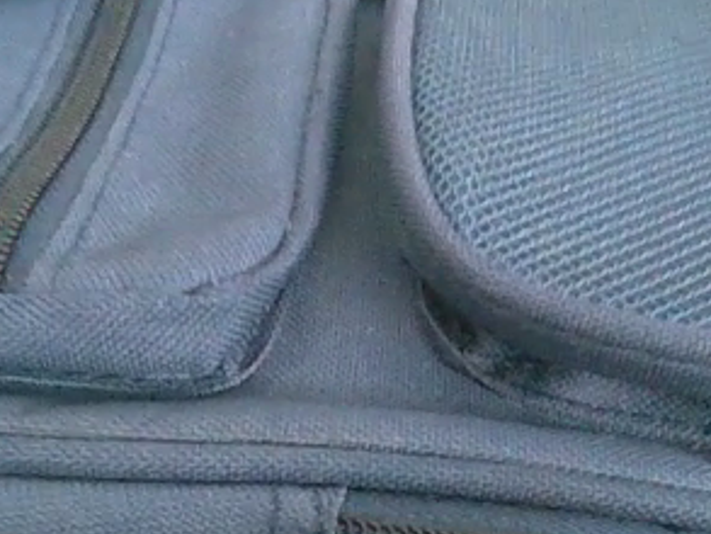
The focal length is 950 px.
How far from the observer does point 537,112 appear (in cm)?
15.0

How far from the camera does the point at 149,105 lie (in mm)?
163

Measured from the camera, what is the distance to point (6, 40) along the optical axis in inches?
6.62

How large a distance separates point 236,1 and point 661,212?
0.09 meters

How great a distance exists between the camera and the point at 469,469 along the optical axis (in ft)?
0.42

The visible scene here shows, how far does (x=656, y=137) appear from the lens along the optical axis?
15.4 centimetres

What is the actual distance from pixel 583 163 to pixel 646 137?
1.6 centimetres

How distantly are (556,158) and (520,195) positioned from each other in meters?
0.01

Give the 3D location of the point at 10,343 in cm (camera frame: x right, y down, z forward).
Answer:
(-4.6, 1.0, 12.7)

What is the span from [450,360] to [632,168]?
0.04 meters

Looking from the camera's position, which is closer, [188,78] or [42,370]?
[42,370]

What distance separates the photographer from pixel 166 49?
173 mm

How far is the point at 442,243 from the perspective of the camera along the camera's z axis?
0.13 meters

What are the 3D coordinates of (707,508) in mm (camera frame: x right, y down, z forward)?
(49, 33, 128)

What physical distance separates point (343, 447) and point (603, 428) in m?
0.04

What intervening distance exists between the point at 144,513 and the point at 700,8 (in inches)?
5.49

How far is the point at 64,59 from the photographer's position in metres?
0.17

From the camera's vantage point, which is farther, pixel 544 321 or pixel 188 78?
pixel 188 78

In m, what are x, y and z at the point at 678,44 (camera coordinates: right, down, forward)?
(0.059, -0.041, 0.173)

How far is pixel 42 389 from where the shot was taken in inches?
5.10
